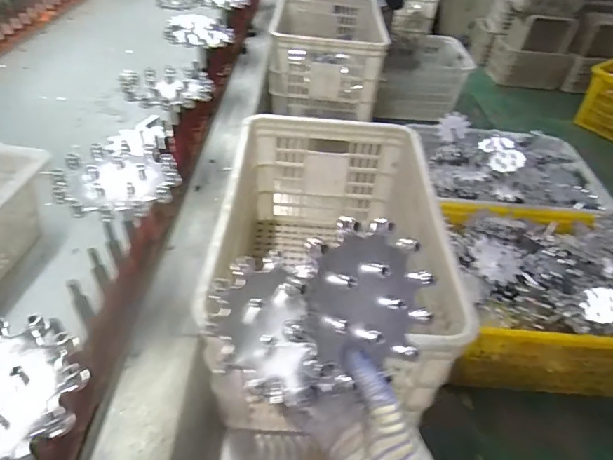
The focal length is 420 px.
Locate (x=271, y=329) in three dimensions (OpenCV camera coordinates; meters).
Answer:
(-0.033, 0.093, 0.398)

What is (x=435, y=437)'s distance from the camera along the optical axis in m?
1.237

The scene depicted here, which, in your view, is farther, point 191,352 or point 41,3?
point 41,3

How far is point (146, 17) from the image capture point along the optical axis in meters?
1.427

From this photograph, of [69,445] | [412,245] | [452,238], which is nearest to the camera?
[412,245]

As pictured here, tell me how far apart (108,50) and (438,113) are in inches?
66.59

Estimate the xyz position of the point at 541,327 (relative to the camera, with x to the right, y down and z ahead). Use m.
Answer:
(0.666, 0.277, 1.201)

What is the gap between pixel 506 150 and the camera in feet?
5.150

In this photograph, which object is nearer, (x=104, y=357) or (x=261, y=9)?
(x=104, y=357)

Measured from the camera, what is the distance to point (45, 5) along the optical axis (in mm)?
1332

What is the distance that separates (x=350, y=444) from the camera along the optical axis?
1.202ft

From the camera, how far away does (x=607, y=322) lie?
3.771 feet

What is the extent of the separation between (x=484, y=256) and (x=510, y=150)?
1.690 ft

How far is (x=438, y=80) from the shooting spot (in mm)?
2265

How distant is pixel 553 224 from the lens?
134.1 centimetres

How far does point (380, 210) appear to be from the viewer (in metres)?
0.994

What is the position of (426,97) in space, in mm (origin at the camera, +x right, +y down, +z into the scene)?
(655, -728, 2326)

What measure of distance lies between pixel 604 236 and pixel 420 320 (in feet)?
4.055

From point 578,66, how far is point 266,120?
2.267m

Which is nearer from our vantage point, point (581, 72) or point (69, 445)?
point (69, 445)

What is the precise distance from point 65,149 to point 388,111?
1.883 metres

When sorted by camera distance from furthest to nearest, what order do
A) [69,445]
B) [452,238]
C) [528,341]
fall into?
[452,238] > [528,341] > [69,445]

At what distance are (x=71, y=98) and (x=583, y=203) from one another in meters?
1.644
